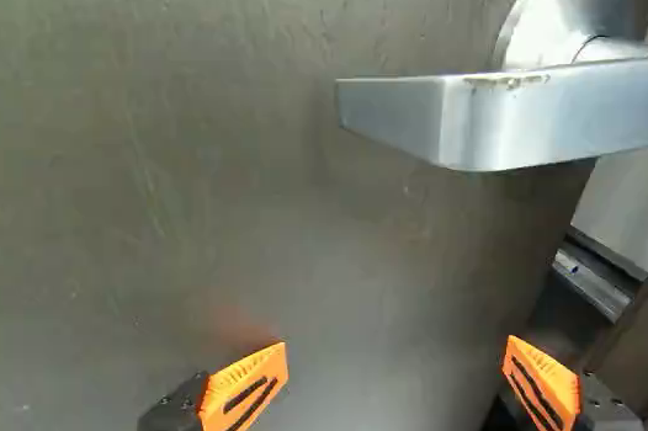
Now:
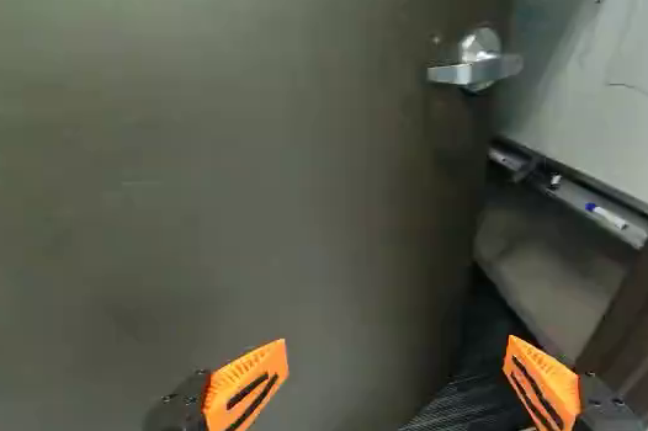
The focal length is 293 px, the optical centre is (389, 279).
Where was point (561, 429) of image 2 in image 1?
on the gripper
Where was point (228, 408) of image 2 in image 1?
on the gripper
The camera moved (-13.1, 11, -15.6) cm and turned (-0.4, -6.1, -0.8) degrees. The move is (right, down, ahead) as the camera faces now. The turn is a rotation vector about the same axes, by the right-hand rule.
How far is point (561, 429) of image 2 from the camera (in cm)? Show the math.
In image 1: it moves with the camera, so can't triangulate
Depth ≈ 12.3 cm
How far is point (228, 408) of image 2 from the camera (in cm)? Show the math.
In image 1: it moves with the camera, so can't triangulate
Depth ≈ 13.1 cm
